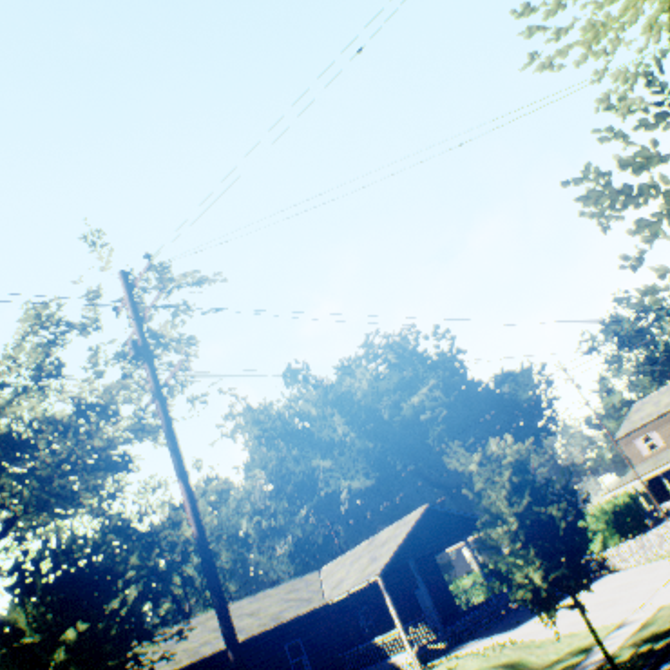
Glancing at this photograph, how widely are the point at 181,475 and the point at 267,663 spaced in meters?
21.8

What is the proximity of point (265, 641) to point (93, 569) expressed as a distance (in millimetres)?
22559

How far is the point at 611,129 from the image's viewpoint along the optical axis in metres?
2.46

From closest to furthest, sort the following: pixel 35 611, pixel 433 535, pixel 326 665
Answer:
pixel 35 611 < pixel 326 665 < pixel 433 535

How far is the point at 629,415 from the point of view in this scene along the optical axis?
2432 inches

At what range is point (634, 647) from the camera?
16884 mm

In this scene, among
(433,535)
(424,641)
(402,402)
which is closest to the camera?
(424,641)

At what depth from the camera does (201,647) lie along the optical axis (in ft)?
89.1

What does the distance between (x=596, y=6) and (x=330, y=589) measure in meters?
34.0

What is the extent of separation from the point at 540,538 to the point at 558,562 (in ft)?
2.19

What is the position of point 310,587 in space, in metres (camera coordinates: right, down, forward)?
(-1.47, 14.47, 34.82)

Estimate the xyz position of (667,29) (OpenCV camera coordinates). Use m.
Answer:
(1.31, -1.21, 2.23)

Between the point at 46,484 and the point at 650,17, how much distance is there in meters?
17.2

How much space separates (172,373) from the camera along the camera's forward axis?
11.7 metres

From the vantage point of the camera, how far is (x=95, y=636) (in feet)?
28.4

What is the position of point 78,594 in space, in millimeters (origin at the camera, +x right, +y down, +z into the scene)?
(-3973, 3970, 9217)

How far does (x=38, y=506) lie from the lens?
49.9 feet

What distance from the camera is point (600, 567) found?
38.0 m

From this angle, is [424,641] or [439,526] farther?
[439,526]

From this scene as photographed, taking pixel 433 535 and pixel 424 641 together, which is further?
pixel 433 535

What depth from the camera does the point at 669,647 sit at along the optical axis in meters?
15.5

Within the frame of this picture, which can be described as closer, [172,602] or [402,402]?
[172,602]

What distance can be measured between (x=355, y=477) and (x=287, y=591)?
147 ft
